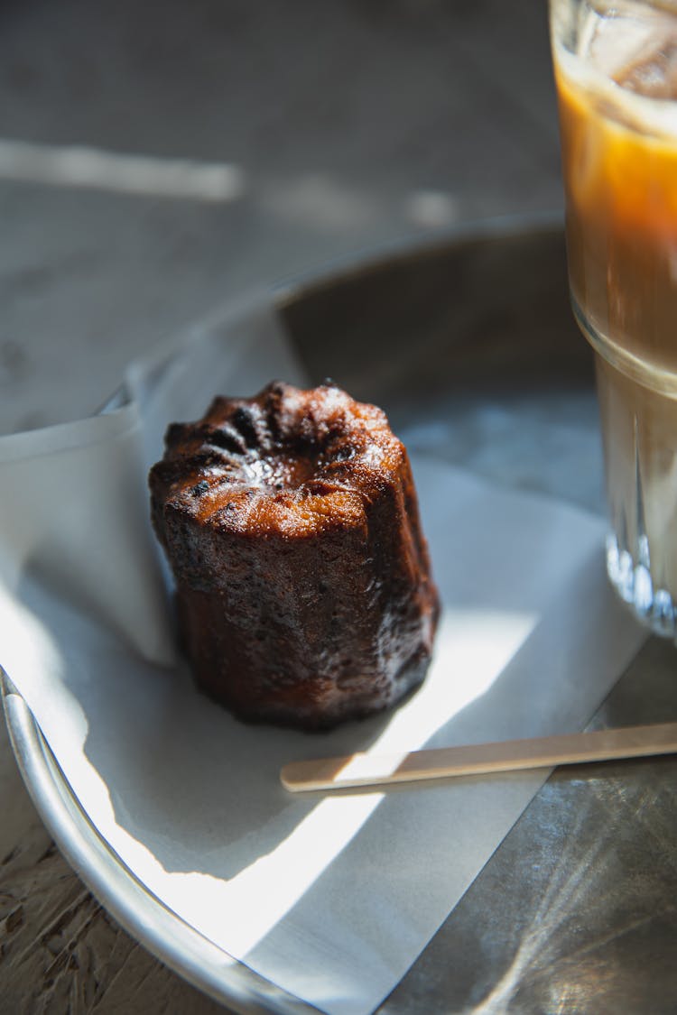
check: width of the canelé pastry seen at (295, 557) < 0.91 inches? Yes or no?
no
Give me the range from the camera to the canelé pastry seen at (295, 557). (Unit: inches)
12.6 inches
